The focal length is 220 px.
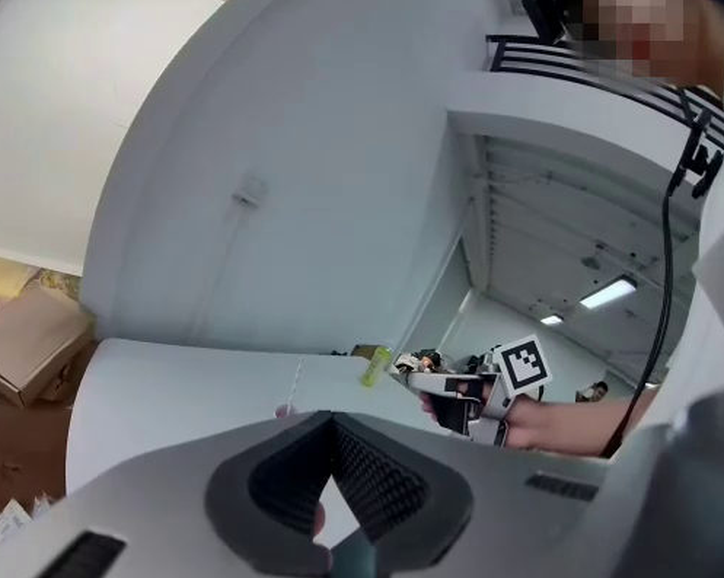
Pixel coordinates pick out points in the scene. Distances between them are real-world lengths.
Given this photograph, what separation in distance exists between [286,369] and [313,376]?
0.103m

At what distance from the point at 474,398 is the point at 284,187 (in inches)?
29.16

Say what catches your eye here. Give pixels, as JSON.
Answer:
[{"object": "cup", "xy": [284, 411]}]

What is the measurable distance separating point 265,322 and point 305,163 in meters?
0.608

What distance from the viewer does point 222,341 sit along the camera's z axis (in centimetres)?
68.7

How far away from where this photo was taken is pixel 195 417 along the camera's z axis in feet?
1.023

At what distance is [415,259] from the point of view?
5.398 ft

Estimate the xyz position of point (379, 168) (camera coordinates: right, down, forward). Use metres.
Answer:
(0.088, -0.550, 0.954)

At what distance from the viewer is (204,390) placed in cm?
38.7

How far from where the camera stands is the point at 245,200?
57.8 centimetres

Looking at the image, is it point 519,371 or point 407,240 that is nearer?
point 519,371

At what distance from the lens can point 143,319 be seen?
44.7 cm

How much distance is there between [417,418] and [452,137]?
5.531 feet

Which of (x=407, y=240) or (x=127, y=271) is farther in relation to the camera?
(x=407, y=240)

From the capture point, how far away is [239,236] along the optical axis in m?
0.611

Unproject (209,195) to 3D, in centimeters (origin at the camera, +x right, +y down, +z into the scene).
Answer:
(-40.4, -26.5, 49.5)

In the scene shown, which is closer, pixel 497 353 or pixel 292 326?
pixel 497 353

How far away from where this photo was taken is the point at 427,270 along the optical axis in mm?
1927
